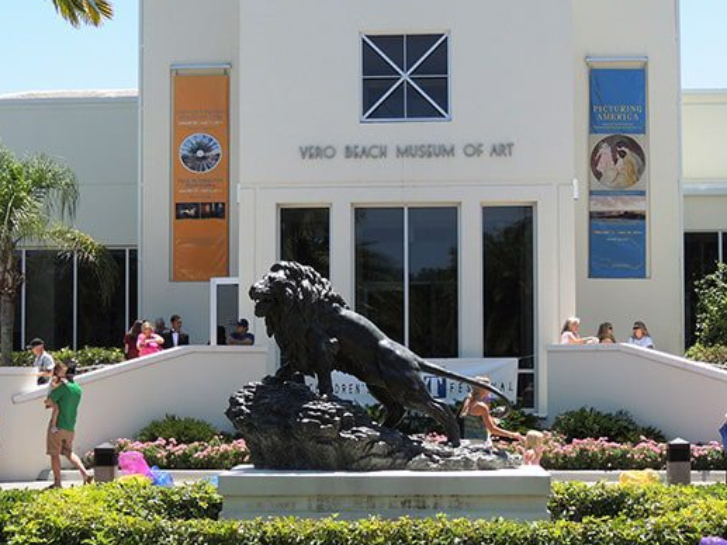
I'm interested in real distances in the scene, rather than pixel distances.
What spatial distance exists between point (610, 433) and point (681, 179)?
838cm

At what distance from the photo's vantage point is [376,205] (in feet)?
77.4

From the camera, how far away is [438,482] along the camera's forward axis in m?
11.2

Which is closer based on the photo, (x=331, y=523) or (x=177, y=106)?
(x=331, y=523)

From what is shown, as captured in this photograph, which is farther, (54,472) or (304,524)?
(54,472)

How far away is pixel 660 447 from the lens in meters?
19.5

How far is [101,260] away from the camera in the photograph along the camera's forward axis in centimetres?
2933

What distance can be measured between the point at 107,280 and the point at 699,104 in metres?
14.3

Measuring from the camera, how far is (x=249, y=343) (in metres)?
22.8

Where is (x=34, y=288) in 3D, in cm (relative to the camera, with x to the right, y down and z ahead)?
(-778, 38, 3076)

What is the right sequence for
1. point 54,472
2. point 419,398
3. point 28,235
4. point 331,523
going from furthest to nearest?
point 28,235, point 54,472, point 419,398, point 331,523

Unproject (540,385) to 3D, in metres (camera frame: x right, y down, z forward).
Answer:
(3.09, 1.97, 22.74)

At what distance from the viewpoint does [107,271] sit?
29.4 m

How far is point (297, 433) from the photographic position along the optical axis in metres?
11.4

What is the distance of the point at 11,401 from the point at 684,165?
691 inches

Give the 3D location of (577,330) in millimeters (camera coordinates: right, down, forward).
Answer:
(3739, 1021, 22830)

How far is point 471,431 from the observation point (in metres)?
16.1

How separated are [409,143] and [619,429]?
6360mm

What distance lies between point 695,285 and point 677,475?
43.3 ft

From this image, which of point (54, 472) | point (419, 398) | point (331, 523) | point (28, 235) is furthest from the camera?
point (28, 235)

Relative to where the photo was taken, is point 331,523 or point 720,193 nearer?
point 331,523

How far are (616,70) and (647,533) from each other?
18782mm

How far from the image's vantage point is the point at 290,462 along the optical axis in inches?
456
